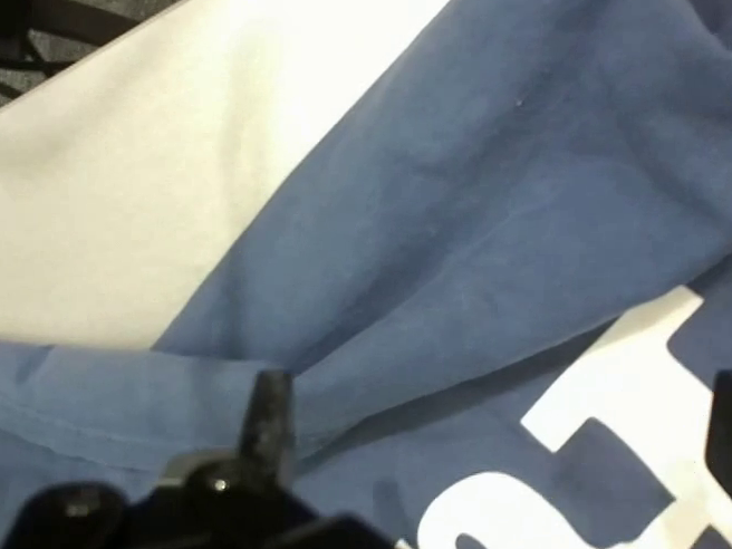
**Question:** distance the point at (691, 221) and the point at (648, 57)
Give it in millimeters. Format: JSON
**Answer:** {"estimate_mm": 45}

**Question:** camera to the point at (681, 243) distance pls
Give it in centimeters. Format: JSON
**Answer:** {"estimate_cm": 22.4}

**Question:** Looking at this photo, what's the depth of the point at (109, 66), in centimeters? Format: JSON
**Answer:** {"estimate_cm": 32.0}

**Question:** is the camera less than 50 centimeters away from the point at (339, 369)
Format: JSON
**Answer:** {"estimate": true}

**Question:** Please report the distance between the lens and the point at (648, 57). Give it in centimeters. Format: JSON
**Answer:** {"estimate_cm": 21.5}

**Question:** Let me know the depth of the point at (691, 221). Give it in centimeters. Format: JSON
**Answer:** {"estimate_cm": 22.3}

